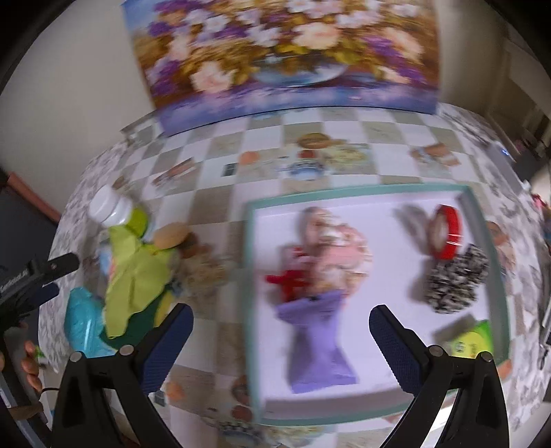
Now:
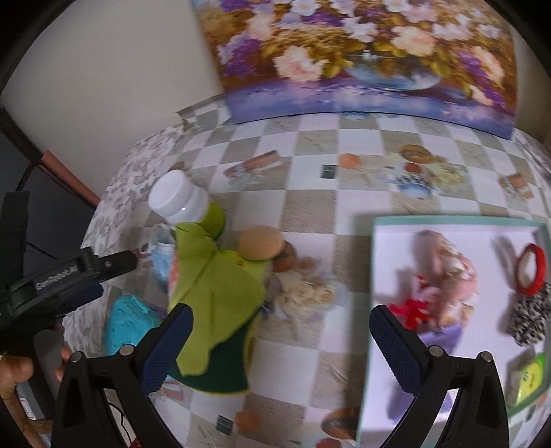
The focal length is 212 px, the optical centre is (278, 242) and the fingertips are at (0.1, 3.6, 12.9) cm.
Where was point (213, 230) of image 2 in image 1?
[138, 229]
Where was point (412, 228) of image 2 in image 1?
[295, 208]
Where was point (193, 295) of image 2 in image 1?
[121, 281]
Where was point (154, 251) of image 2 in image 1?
[100, 254]
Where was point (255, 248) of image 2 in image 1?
[164, 240]
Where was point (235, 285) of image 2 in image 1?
[149, 270]
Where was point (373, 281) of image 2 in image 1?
[251, 257]
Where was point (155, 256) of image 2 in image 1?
[101, 258]
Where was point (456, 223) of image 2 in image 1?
[341, 196]
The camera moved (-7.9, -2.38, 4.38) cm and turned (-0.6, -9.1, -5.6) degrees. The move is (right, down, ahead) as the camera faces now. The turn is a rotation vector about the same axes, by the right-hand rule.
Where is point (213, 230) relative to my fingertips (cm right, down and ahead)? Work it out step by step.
Match in image 1: (138, 229)
Lens distortion: too large to triangulate
Estimated depth ≈ 23.6 cm
Right of the camera ≈ -7.5 cm
Down from the camera ≈ -1.5 cm
From the fingertips = (right, down, depth) − fingertips = (-7.5, -1.5, 23.6) − (0.1, 3.6, 12.9) = (-7.6, -5.1, 10.7) cm
Would closing now pinch that exact spot? no
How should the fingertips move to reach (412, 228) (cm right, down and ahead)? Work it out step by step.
Match in image 1: (295, 208)
Lens distortion: too large to triangulate
Estimated depth ≈ 18.9 cm
Right of the camera ≈ 13.8 cm
Down from the camera ≈ -1.4 cm
From the fingertips = (right, down, depth) − fingertips = (13.8, -1.4, 18.9) − (0.1, 3.6, 12.9) = (13.7, -5.0, 6.0) cm
Would closing now pinch that exact spot? no
